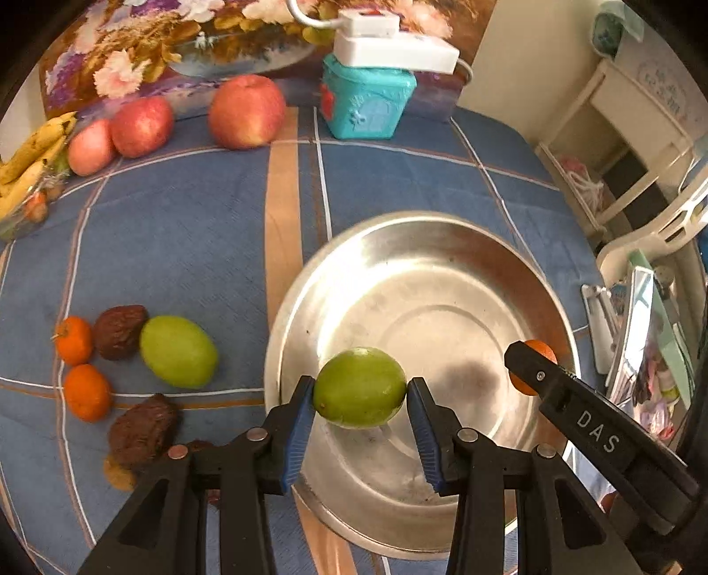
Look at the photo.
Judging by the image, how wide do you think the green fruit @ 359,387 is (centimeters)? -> about 3.8 centimeters
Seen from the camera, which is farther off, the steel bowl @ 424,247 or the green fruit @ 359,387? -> the steel bowl
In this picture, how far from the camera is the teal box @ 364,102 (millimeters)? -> about 197 millimeters
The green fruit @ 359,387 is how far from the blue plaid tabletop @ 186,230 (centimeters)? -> about 17.1 centimeters
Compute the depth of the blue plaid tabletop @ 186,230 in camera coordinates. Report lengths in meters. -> about 0.168 meters
